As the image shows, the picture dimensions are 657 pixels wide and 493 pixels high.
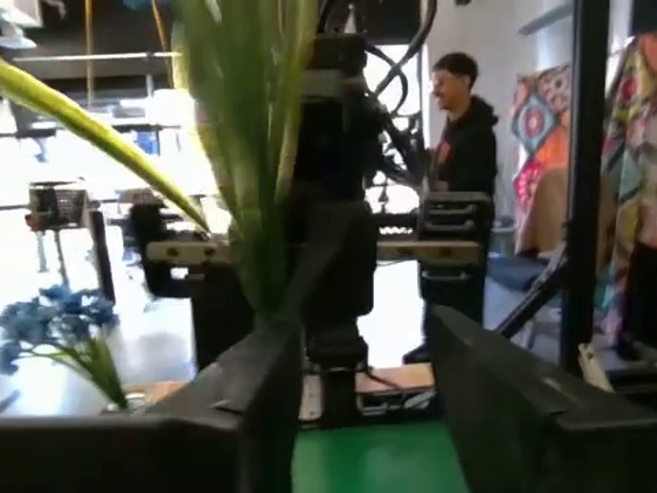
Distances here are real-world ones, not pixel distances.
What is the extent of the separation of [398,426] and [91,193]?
4.128m

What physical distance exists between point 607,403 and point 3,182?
542.1cm

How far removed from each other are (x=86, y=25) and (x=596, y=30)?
4908 millimetres

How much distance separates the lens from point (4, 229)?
4.349m

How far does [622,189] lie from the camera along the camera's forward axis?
2562 mm

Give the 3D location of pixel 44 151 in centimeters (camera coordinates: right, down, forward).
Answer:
(-282.9, -94.7, 435.8)

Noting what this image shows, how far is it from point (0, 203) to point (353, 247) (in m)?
5.305

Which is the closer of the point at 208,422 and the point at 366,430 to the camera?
the point at 208,422

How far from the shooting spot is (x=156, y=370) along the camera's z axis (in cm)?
272.2

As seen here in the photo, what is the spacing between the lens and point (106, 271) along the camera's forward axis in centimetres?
390.0

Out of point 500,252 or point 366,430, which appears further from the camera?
point 500,252

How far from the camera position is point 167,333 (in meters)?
3.282

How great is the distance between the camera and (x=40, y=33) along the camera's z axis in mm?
4204

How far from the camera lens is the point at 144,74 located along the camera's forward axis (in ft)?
14.467

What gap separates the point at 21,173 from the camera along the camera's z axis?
435.4cm

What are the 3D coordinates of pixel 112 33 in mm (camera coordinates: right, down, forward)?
(-2103, -2075, 4282)

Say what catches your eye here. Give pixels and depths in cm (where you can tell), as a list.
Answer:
- stems [245, 178]: 13.4 cm
- person [463, 123]

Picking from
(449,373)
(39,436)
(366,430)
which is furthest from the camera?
(366,430)
